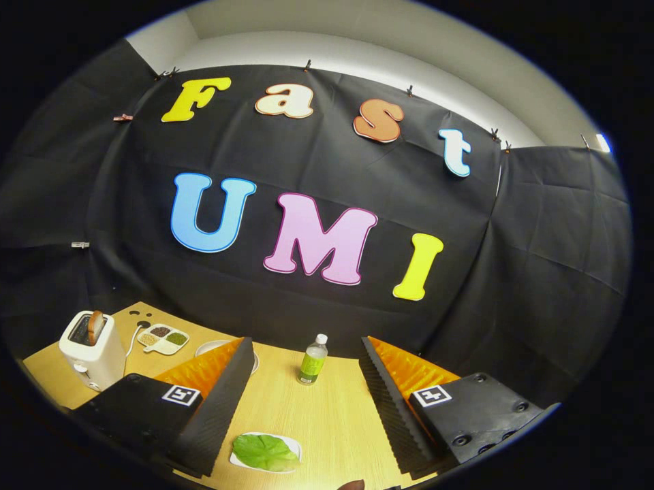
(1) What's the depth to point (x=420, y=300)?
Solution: ~831 millimetres
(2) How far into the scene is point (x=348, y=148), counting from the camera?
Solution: ~758 millimetres
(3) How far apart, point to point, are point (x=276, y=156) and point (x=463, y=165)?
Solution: ~793 millimetres
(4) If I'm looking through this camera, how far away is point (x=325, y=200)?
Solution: ~761 millimetres
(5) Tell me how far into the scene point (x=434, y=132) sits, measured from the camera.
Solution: ~795 millimetres
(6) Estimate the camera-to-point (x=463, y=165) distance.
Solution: ~803 millimetres
